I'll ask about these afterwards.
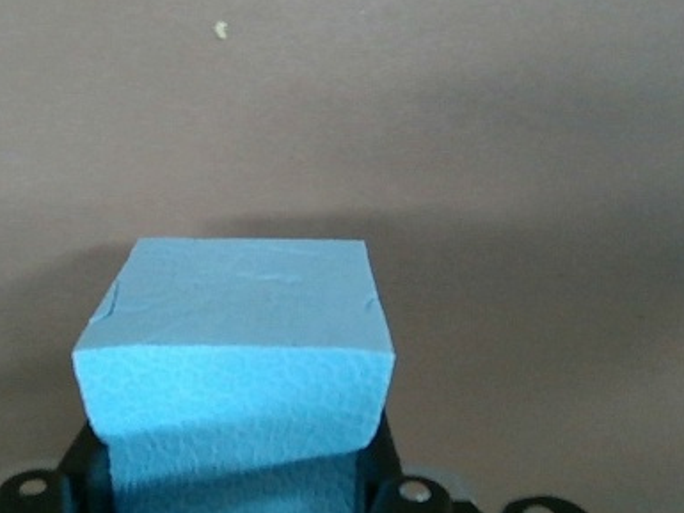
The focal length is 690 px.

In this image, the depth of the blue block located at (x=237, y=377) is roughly 4.9 inches.
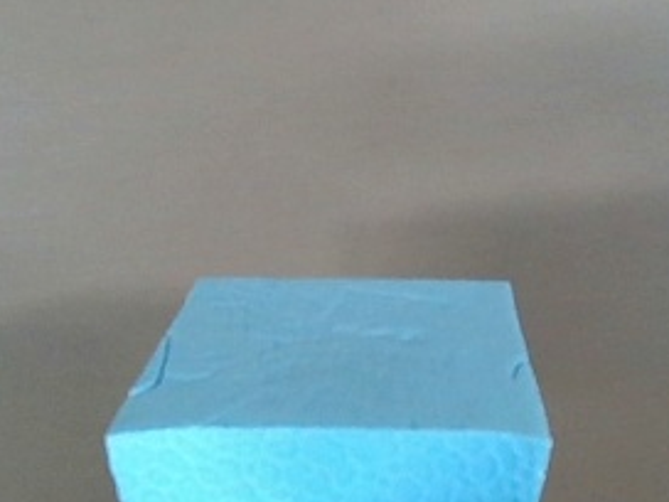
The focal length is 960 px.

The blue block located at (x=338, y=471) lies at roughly 5.2 inches from the camera.
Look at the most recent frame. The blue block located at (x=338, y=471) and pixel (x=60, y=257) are 6.9 inches apart.
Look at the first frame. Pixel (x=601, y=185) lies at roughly 9.9 inches from the camera.
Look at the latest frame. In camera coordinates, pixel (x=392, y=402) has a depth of 5.4 inches.
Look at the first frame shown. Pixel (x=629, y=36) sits 9.7 inches from the camera.
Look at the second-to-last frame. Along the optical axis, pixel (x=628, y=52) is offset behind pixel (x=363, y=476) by 4.5 inches.
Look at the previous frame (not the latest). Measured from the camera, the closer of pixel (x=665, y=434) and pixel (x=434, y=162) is pixel (x=434, y=162).
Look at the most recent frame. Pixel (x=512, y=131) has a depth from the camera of 11.4 inches.
